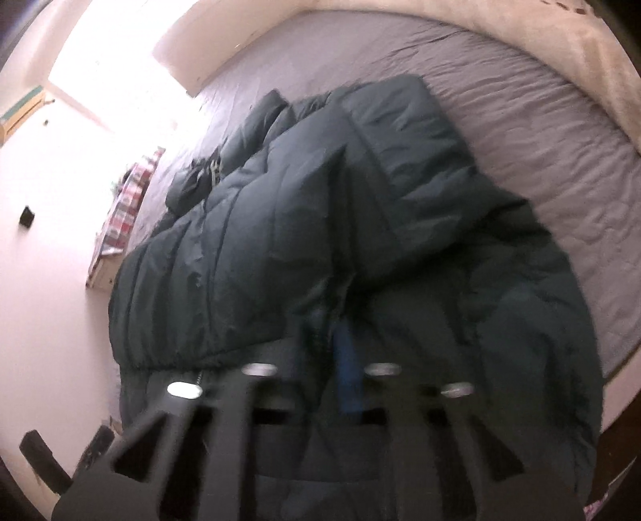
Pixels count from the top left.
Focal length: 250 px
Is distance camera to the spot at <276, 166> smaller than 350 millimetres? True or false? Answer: true
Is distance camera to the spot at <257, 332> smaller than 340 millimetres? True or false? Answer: true
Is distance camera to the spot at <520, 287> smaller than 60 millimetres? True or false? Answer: false
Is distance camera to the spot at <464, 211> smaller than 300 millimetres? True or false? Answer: true
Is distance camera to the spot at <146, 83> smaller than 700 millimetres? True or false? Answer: false
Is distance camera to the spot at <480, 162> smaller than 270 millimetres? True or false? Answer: true
